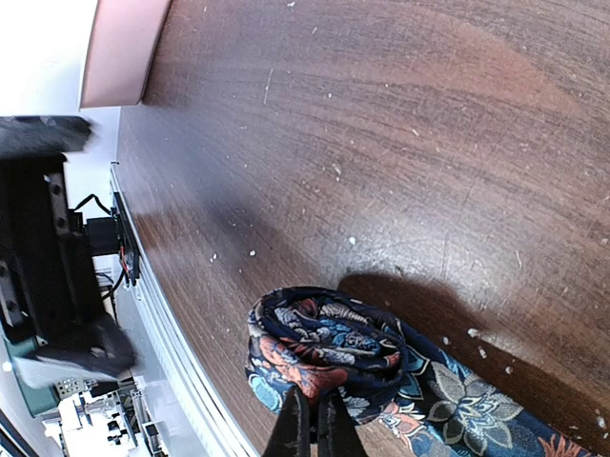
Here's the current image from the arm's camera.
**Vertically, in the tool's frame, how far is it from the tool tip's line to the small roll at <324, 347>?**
To bring the jaws onto the small roll at <324, 347> vertically in the wrist view, the gripper should travel 0.8 in up.

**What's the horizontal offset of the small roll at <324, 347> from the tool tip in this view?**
To line the gripper up with the small roll at <324, 347>, it needs to move 0.1 in right.

